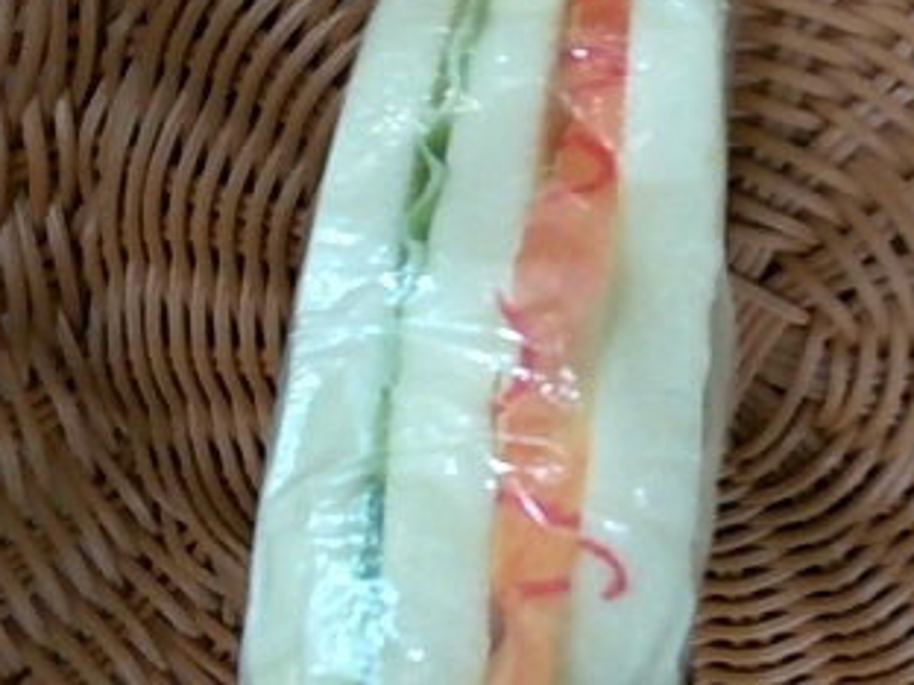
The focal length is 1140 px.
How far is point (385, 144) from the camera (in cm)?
13.1
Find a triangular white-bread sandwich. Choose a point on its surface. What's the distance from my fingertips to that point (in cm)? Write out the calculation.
Where the fingertips would meet: pixel (494, 666), depth: about 16.3 cm
Triangular white-bread sandwich: pixel (490, 475), depth: about 11.4 cm
Ahead = object depth - fingertip depth = 11.4 - 16.3 = -4.9 cm
Right of the fingertips: about 0.3 cm
Down from the fingertips: about -3.5 cm
Total distance = sqrt(ahead^2 + right^2 + down^2) = sqrt((-4.9)^2 + 0.3^2 + (-3.5)^2) = 6.0 cm
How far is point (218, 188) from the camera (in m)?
0.19
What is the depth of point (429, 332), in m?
0.12
